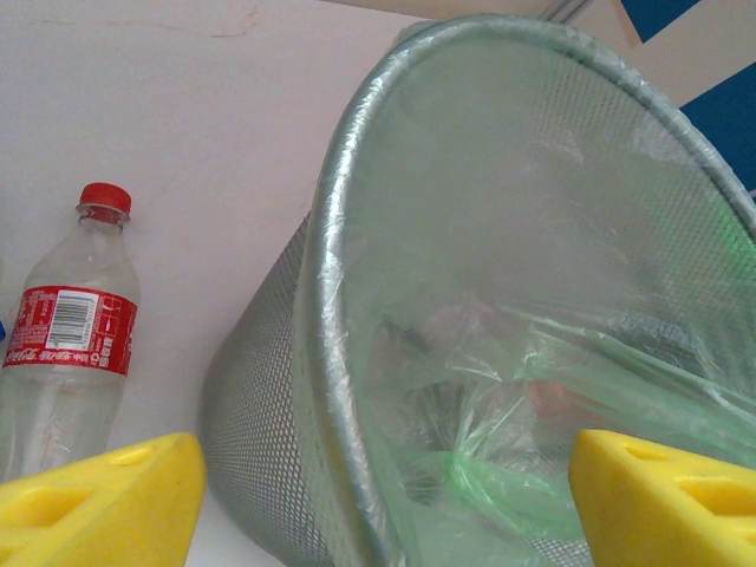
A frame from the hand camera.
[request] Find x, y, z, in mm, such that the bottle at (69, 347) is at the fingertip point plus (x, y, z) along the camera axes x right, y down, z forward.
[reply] [-171, 1, 158]
